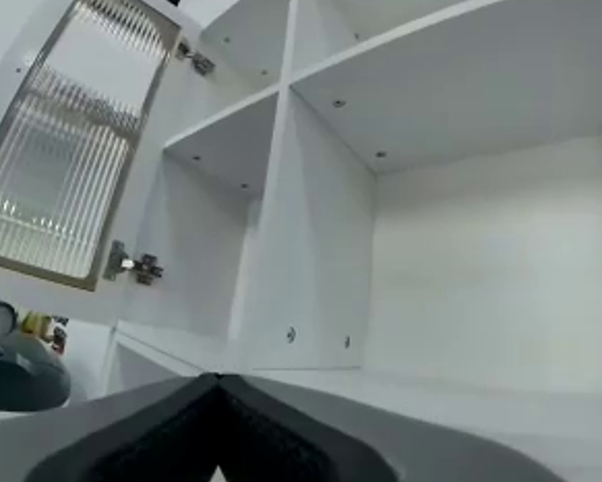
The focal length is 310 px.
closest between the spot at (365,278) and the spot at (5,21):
The spot at (365,278).
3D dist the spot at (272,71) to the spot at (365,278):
534 millimetres.
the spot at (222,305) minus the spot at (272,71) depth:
-91 millimetres.
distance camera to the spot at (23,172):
312 millimetres.
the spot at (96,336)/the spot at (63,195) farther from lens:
The spot at (96,336).
